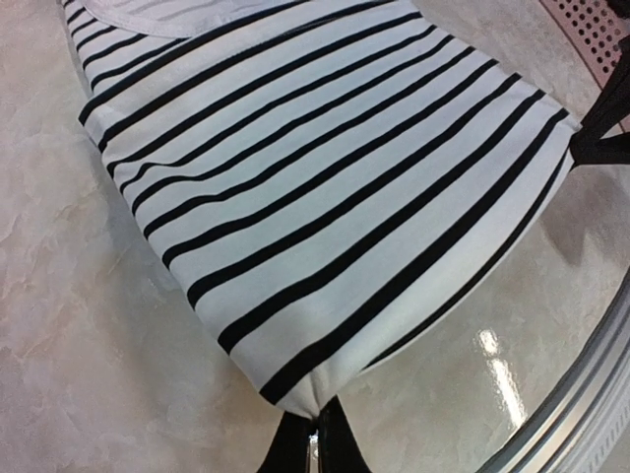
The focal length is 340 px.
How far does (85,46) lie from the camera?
15.7 centimetres

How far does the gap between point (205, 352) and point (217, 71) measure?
0.145 metres

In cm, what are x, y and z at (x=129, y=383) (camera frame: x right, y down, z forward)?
(-8.8, 7.3, 13.3)

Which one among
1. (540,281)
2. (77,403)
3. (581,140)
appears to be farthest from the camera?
(540,281)

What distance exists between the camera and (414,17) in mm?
211

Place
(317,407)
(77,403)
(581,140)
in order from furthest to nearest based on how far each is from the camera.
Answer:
(581,140) → (77,403) → (317,407)

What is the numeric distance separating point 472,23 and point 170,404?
372 mm

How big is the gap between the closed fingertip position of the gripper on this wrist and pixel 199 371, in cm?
7.5

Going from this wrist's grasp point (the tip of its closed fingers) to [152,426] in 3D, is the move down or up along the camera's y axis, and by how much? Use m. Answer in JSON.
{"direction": "down", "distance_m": 0.041}

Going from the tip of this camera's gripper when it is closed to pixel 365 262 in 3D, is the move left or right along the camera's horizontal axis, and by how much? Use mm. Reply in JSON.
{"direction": "right", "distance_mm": 20}

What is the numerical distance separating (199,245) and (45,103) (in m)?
0.146

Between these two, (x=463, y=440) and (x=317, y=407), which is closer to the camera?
(x=317, y=407)

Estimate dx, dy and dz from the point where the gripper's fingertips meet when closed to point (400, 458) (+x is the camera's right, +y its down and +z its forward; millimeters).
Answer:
(48, 73, 60)

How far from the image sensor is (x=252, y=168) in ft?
0.481

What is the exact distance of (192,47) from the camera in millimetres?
166

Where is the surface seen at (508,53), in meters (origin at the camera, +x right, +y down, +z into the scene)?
(0.189, -0.171, 0.254)

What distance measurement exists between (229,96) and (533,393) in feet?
0.890

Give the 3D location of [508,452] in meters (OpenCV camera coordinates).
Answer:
(0.134, 0.151, 0.168)

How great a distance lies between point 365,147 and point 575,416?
0.891 ft

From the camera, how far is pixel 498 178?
0.142 meters

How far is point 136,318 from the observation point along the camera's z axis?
0.463 ft

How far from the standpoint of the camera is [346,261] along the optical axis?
0.420ft

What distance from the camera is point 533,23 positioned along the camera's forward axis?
29.0 centimetres

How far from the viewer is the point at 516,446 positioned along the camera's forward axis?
17.0cm

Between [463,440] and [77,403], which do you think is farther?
[463,440]

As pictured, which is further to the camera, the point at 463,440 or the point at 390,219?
the point at 463,440

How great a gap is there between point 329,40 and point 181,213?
138 mm
